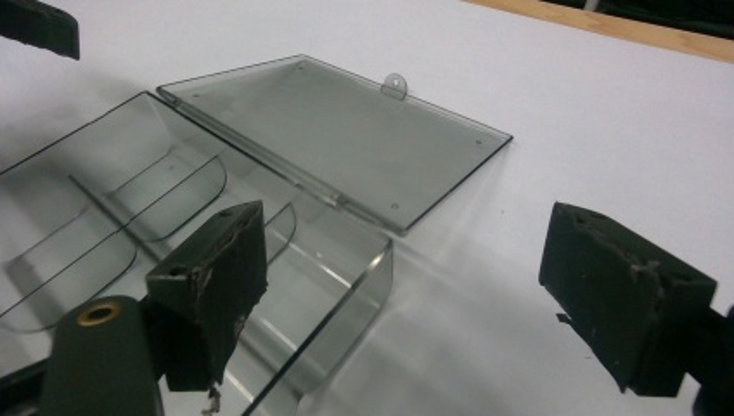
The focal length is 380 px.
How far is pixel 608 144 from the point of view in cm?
22.8

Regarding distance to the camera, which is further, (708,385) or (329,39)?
(329,39)

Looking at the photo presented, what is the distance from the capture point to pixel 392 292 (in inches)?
7.06

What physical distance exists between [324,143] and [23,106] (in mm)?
259

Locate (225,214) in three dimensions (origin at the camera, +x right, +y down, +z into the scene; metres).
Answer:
(-0.033, 0.002, 0.088)

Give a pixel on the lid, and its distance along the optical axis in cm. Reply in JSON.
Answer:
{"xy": [338, 130], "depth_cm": 25.3}

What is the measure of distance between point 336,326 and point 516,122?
18.3cm

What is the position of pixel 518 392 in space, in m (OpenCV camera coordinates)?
(0.060, 0.074, 0.149)

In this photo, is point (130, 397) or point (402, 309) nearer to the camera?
point (130, 397)

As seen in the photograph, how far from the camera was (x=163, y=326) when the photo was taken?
0.07 m

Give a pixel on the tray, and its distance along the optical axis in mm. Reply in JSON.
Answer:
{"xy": [130, 215], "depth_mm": 219}

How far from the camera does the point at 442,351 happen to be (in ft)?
0.53

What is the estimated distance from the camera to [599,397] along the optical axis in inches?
5.73

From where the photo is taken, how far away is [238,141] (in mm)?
184

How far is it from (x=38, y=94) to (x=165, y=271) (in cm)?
35.9

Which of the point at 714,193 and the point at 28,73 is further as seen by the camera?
the point at 28,73

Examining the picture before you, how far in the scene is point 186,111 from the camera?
0.20m

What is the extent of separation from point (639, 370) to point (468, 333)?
0.10 m

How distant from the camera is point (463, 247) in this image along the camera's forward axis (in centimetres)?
19.1
